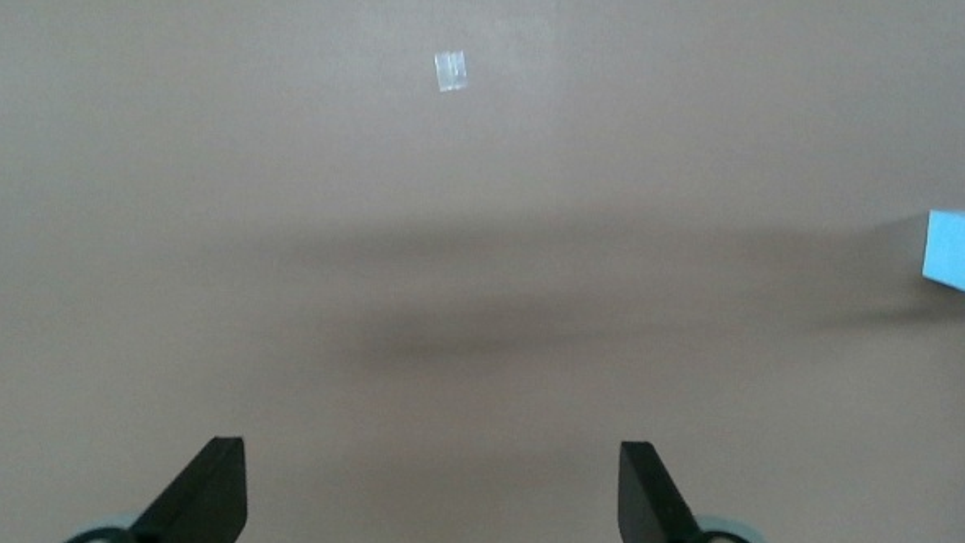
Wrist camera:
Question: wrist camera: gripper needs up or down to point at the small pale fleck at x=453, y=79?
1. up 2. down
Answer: 1

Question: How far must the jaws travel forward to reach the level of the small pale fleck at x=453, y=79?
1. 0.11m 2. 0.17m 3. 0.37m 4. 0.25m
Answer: 3

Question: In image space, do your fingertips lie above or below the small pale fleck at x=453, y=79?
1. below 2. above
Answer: 1

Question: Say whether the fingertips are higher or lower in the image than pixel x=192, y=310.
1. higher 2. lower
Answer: 2

